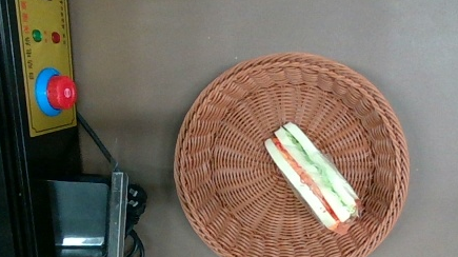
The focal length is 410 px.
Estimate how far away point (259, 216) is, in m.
0.566
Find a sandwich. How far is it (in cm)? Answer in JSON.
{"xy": [313, 177], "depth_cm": 47.7}
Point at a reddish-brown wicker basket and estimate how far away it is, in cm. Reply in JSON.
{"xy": [240, 206], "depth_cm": 56.6}
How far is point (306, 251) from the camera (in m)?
0.559
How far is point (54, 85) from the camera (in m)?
0.479
